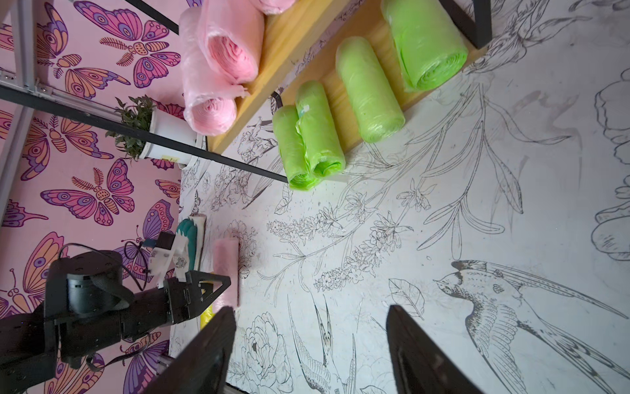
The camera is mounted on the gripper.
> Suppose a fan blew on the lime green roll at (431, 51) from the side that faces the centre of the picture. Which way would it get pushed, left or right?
right
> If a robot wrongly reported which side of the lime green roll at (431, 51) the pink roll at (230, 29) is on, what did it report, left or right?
right
